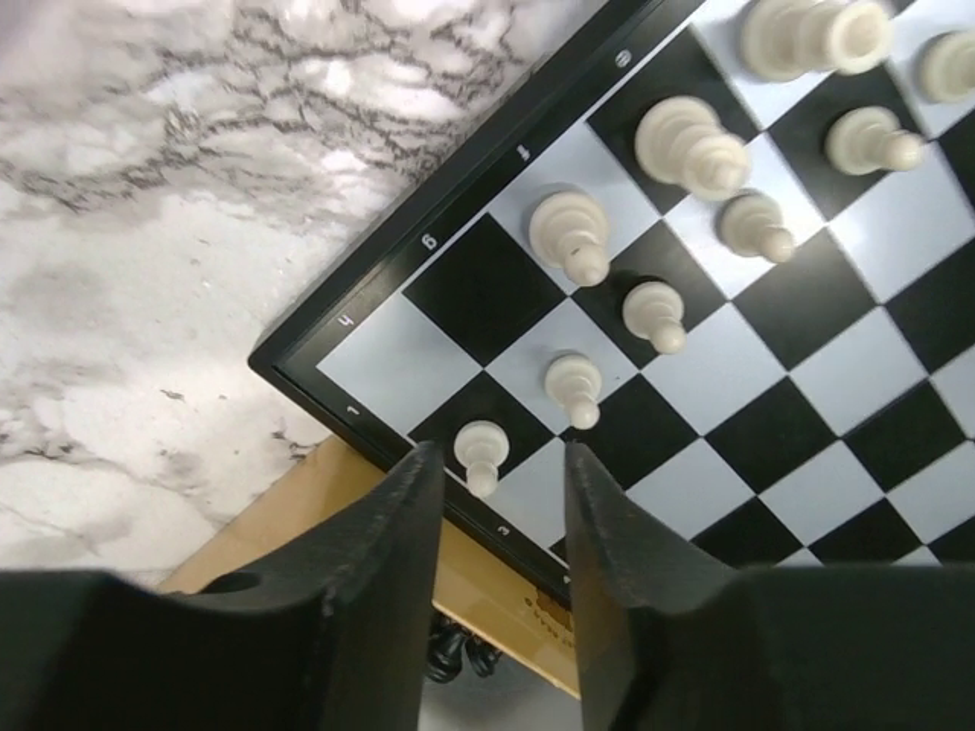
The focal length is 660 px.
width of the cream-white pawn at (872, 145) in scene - 1.5 cm
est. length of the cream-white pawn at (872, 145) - 2.3 cm
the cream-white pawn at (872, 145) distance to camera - 15.7 cm
